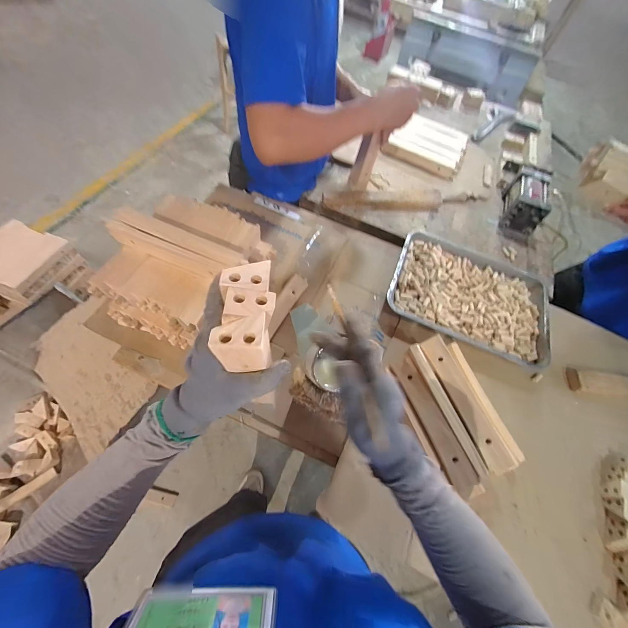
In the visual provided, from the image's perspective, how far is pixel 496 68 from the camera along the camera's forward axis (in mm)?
1776

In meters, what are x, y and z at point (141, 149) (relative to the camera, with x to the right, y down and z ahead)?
(-1.267, -1.210, 2.120)

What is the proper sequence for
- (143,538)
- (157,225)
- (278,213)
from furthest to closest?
(143,538)
(278,213)
(157,225)

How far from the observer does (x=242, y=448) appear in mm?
1228

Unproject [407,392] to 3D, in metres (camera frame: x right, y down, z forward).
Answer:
(0.187, 0.157, 0.578)

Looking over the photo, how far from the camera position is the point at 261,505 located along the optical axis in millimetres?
1037

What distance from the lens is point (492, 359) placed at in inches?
26.75

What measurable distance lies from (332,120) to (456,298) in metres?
0.510

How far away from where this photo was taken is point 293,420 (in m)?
0.566

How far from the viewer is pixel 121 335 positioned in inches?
23.91

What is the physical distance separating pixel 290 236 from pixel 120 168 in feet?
6.033

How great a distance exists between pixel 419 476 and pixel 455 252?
2.252ft

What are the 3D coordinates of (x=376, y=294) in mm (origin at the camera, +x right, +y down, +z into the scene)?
(160, -51, 736)

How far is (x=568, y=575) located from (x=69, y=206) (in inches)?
97.73

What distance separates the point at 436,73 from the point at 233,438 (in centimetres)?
257.0

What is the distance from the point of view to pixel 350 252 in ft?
2.617

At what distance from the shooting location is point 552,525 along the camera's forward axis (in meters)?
0.531

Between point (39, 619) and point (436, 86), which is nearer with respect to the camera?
point (39, 619)

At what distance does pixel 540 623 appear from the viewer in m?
0.256

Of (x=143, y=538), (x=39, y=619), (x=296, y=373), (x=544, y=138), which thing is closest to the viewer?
(x=39, y=619)

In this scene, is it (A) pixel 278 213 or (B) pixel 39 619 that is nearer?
(B) pixel 39 619

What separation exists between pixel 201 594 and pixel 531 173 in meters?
1.238
